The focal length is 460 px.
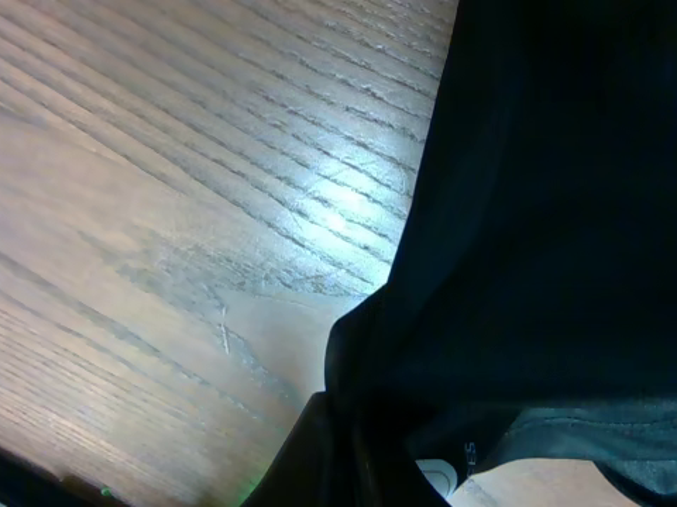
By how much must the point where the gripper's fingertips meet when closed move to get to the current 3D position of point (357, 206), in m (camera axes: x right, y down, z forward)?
(0.006, -0.048, 0.042)

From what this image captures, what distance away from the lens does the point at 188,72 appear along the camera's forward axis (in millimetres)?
133

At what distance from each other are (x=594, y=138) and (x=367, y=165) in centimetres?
5.9

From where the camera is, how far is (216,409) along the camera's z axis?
0.631 ft

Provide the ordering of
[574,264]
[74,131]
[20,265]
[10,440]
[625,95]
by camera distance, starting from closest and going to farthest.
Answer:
[625,95]
[574,264]
[74,131]
[20,265]
[10,440]

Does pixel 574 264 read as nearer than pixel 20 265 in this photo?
Yes

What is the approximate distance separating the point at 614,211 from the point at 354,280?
7.7 cm

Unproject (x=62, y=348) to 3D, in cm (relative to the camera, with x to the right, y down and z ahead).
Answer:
(-12.2, 4.2, 20.2)

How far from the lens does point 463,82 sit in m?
0.12

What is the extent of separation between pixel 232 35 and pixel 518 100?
0.08 m

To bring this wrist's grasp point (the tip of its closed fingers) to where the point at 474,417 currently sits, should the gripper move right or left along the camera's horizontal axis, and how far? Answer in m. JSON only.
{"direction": "right", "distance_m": 0.043}

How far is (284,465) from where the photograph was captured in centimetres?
6.3

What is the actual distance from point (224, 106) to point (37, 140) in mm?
74

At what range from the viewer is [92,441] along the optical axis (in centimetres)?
22.7

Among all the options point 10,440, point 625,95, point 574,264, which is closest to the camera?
point 625,95

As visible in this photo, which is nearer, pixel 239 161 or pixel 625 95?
pixel 625 95

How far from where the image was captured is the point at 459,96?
0.383 ft

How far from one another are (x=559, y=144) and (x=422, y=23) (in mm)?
46

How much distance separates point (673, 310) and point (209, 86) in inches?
5.85

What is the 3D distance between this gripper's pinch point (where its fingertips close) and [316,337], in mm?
68

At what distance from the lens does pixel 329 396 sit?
89 mm

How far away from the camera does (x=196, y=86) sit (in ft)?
0.44

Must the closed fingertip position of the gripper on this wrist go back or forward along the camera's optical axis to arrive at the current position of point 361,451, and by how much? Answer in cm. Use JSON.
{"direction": "back", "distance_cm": 2.8}

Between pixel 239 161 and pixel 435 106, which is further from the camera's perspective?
pixel 239 161

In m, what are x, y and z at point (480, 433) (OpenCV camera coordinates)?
(0.047, 0.059, 0.149)

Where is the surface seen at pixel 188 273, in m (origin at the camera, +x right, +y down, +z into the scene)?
(-0.054, 0.007, 0.165)

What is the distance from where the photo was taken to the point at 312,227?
0.14m
